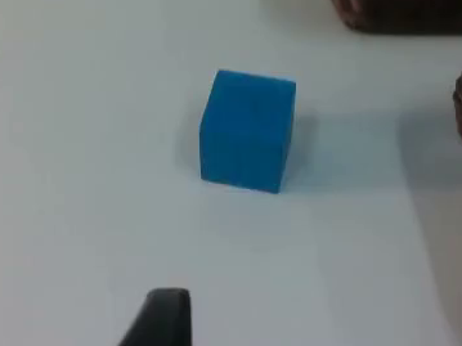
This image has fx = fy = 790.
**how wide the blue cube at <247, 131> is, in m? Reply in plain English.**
The estimated width of the blue cube at <247, 131> is 0.051 m.

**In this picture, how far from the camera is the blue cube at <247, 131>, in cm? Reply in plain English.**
The camera sees the blue cube at <247, 131> at a depth of 44.7 cm.

